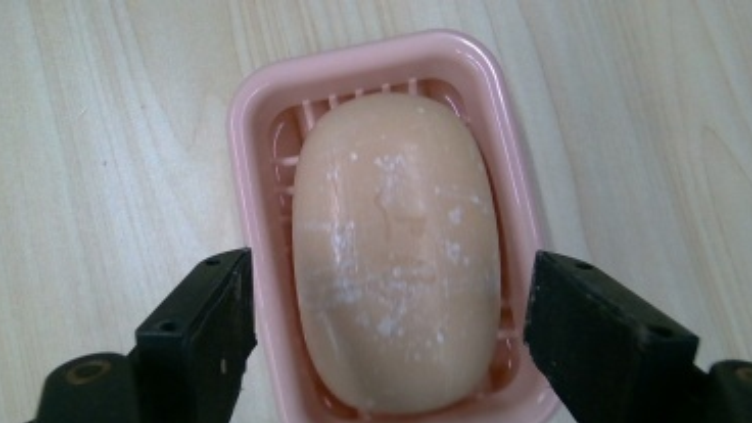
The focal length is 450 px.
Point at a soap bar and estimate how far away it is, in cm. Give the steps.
Position in the image: (397, 258)
Endpoints: (396, 95), (396, 411)
Span in pixels = 411 - 95 = 316 px
Actual span: about 8.9 cm
Distance = focal length * actual span / span in pixels = 450 * 8.9 / 316 = 12.7 cm
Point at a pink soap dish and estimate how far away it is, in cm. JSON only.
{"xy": [432, 64], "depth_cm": 13.6}
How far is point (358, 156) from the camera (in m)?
0.12
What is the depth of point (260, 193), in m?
0.13
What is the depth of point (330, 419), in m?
0.13
